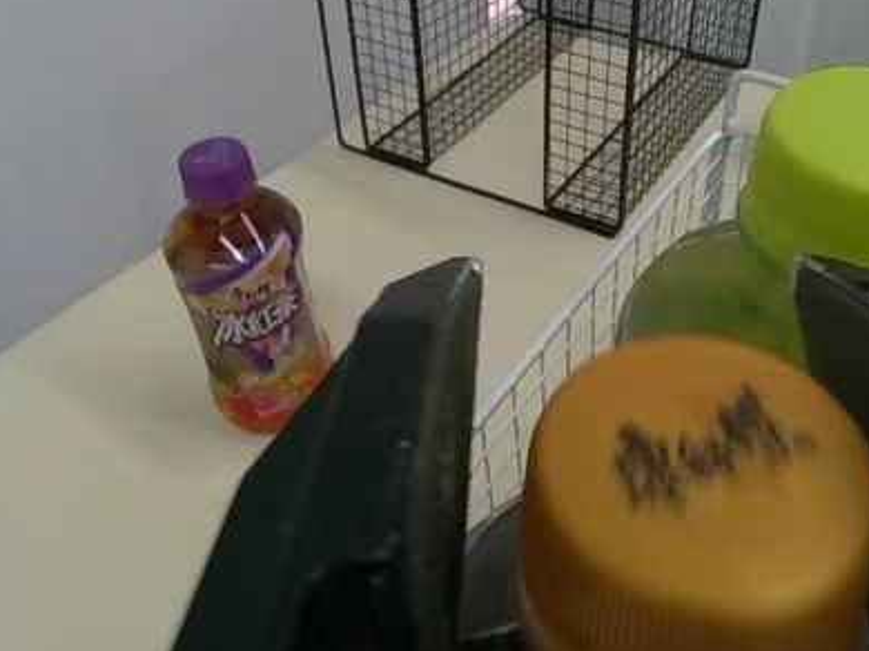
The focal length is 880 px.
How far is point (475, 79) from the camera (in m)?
0.744
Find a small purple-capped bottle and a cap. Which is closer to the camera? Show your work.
Small purple-capped bottle: pixel (246, 311), depth ≈ 39.0 cm
Cap: pixel (700, 520), depth ≈ 6.3 cm
Compare the depths: 6.3 < 39.0
Answer: cap
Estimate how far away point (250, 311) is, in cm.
39.1
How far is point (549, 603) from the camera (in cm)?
6.5
